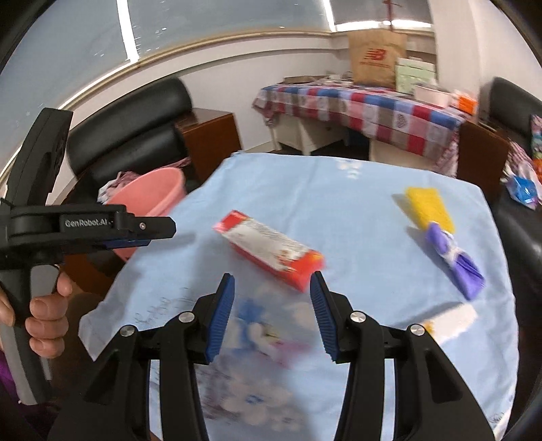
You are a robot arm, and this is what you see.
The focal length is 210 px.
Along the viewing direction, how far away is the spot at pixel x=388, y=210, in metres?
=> 0.26 metres
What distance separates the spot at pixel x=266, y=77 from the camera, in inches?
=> 50 inches
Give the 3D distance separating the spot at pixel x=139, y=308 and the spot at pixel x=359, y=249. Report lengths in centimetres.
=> 28 centimetres
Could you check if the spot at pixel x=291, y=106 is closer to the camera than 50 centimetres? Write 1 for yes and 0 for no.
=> 0
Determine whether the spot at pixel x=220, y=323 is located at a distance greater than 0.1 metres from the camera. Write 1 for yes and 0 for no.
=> 0
